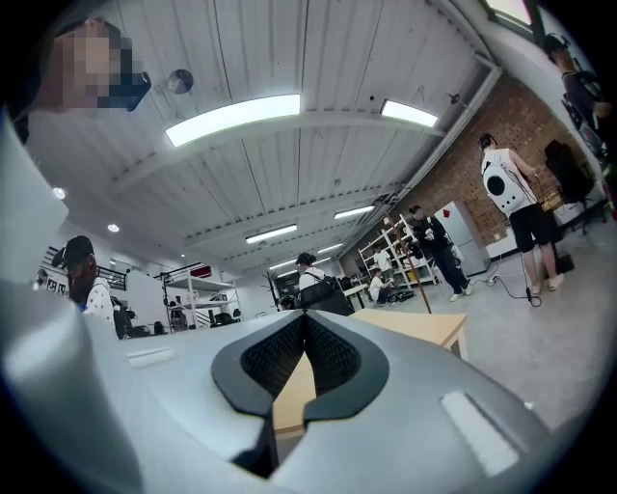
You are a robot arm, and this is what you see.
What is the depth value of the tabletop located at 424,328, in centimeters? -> 41.2 centimeters
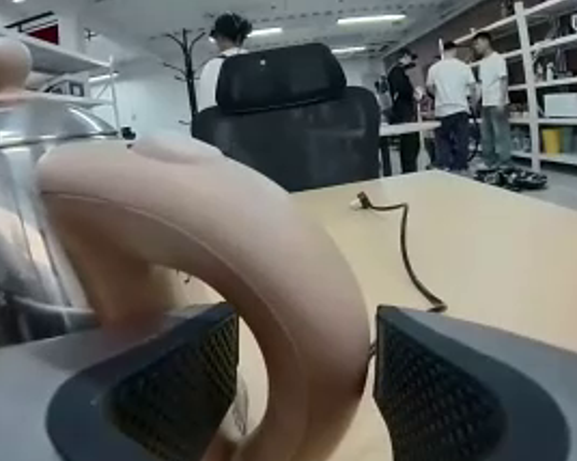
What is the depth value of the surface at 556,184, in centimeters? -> 227.6 centimeters
